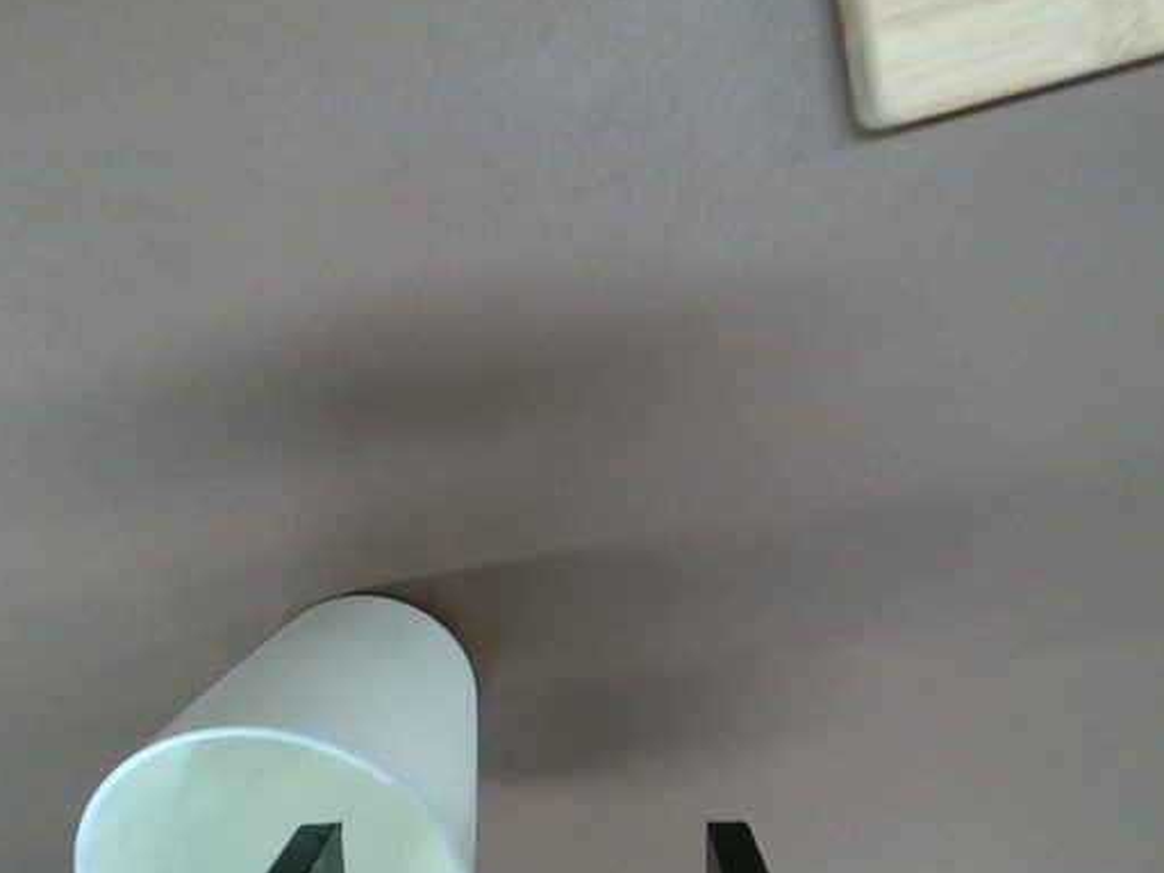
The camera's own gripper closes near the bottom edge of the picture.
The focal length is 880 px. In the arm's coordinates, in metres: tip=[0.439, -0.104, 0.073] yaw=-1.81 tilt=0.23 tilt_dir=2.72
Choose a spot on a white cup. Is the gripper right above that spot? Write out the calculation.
White cup: pixel (342, 724)
Going straight down, the gripper lands at: (546, 658)
Error right in the image ≈ -0.034 m
Error up in the image ≈ 0.021 m (as if seen from straight overhead; perspective puts the point's pixel below the landing spot)
Image right, in the arm's axes = (cos(yaw), sin(yaw)) = (cos(-1.81), sin(-1.81)) = (-0.237, -0.972)
Image up, in the arm's axes = (-sin(yaw), cos(yaw)) = (0.972, -0.237)
Move = error right × image right + error up × image up = -0.034 × (-0.237, -0.972) + 0.021 × (0.972, -0.237) = (0.028, 0.028) m
Goal = tip + move = (0.439, -0.104) + (0.028, 0.028) = (0.467, -0.076) m
Distance to move = √(0.028² + 0.028²) = 0.040 m
Lined up (within 0.02 m)? 0.040 ≥ 0.02, so no
